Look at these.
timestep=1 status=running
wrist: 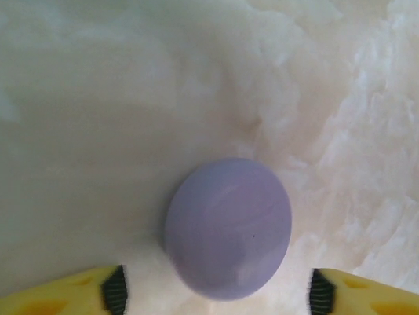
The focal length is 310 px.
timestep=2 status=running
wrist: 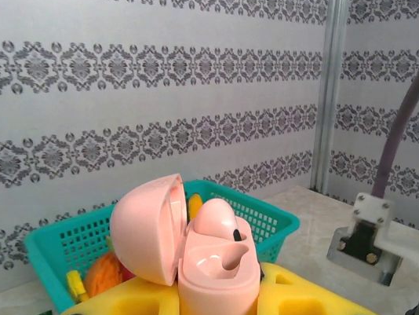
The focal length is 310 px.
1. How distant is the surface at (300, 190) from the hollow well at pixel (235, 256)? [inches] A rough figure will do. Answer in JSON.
{"value_in": 33}
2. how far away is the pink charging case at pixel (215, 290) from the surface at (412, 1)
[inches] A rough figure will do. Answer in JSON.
{"value_in": 33}
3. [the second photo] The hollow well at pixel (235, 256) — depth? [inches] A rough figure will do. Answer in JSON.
{"value_in": 3}
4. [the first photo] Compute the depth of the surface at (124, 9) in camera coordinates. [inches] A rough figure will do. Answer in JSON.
{"value_in": 4}
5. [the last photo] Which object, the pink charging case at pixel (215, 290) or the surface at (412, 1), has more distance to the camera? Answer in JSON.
{"value": "surface at (412, 1)"}
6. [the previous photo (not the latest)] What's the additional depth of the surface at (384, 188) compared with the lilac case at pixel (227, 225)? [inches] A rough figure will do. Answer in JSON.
{"value_in": 4}
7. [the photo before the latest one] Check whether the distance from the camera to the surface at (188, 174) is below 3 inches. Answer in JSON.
{"value": false}
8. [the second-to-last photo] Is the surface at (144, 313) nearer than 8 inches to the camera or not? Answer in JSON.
{"value": true}
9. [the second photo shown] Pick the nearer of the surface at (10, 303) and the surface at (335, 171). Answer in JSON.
{"value": "surface at (10, 303)"}
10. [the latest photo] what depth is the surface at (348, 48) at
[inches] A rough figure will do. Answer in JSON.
{"value_in": 31}
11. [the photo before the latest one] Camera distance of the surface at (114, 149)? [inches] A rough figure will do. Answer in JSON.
{"value_in": 4}
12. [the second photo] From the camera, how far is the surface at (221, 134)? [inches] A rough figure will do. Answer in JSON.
{"value_in": 27}
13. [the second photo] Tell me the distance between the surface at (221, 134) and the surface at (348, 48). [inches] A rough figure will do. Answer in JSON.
{"value_in": 17}
